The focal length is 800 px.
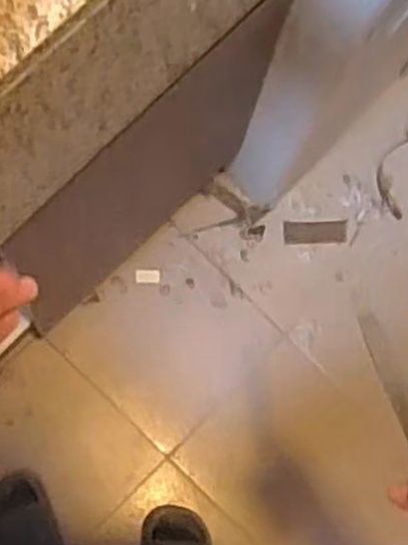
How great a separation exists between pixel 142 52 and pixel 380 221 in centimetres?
89.1

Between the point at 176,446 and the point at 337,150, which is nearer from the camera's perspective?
the point at 176,446

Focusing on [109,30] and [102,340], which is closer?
[109,30]

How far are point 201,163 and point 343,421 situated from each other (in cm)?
51.7

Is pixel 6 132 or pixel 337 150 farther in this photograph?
pixel 337 150

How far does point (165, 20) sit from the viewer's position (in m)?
0.694

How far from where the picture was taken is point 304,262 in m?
1.467

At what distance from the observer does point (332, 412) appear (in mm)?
1418

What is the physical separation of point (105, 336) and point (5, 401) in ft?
0.668

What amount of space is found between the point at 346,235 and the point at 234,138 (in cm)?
26.7

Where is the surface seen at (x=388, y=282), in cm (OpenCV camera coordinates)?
(33.8, 2.1, 148.8)

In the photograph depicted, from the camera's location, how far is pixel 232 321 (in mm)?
1436

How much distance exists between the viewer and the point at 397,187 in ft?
4.986

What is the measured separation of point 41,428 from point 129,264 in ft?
1.053

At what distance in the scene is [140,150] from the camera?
1.383 metres

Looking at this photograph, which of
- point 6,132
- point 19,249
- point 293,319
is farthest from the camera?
point 293,319

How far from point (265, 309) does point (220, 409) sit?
198 mm

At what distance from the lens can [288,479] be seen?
1398mm

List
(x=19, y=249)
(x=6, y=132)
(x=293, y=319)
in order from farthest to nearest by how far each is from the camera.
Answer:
(x=293, y=319), (x=19, y=249), (x=6, y=132)

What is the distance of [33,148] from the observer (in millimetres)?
669

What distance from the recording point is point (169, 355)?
4.608 feet

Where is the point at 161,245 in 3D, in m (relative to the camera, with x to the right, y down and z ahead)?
(-0.074, -0.042, 1.435)

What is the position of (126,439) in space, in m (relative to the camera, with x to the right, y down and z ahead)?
(-0.135, 0.288, 1.360)
